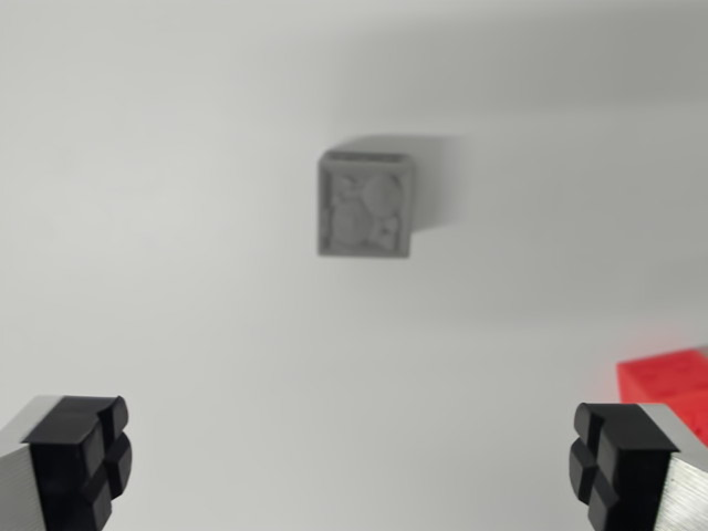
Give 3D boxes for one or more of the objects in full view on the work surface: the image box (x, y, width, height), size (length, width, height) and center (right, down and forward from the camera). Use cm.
gray cube: [319, 152, 96, 106]; [5.5, 5.2, 5.3]; [0.7, -4.0, 33.8] cm

